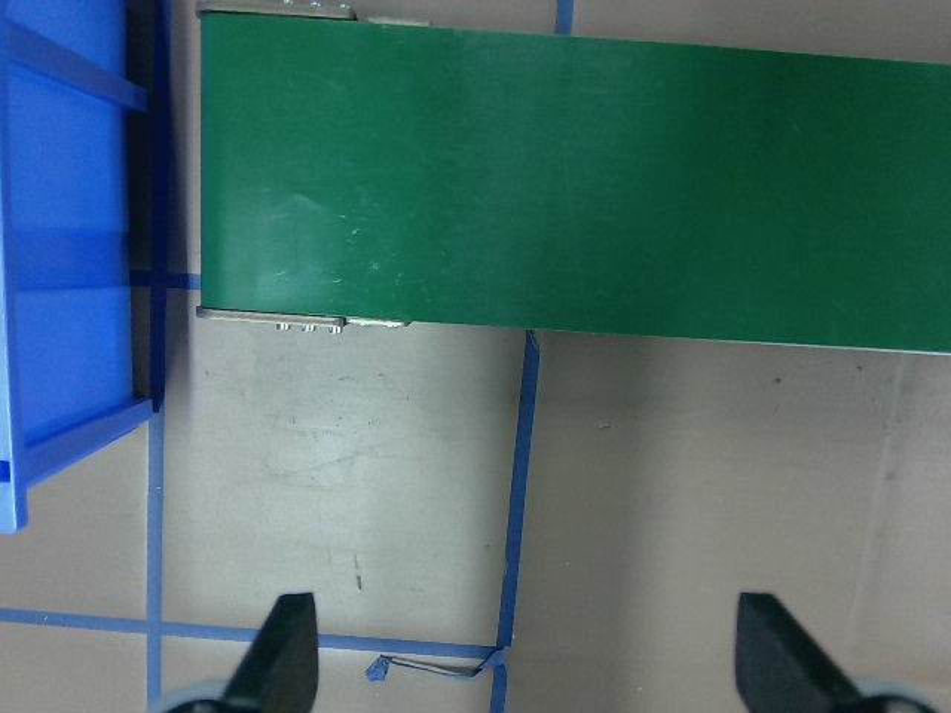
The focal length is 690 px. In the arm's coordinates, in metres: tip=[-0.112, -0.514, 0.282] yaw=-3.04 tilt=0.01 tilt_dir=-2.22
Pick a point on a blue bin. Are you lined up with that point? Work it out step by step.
Blue bin: pixel (67, 401)
Where the gripper would land: (498, 401)
Gap right in the picture ≈ -0.231 m
Gap up in the picture ≈ 0.018 m
Picture right, in the arm's axes = (cos(yaw), sin(yaw)) = (cos(-3.04), sin(-3.04)) = (-0.995, -0.101)
Picture up, in the arm's axes = (-sin(yaw), cos(yaw)) = (0.101, -0.995)
Move = gap right × picture right + gap up × picture up = -0.231 × (-0.995, -0.101) + 0.018 × (0.101, -0.995) = (0.232, 0.005) m
New position = tip + move = (-0.112, -0.514) + (0.232, 0.005) = (0.120, -0.509) m
Distance to move = √(0.232² + 0.005²) = 0.232 m
Lined up (within 0.02 m)? 0.232 ≥ 0.02, so no
